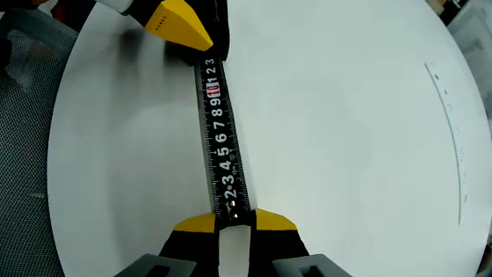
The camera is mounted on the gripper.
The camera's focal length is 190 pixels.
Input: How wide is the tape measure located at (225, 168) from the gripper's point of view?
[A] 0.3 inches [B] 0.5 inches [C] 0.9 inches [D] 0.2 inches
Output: [C] 0.9 inches
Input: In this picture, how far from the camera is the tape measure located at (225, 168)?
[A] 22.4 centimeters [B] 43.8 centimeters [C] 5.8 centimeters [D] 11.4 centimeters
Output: [D] 11.4 centimeters
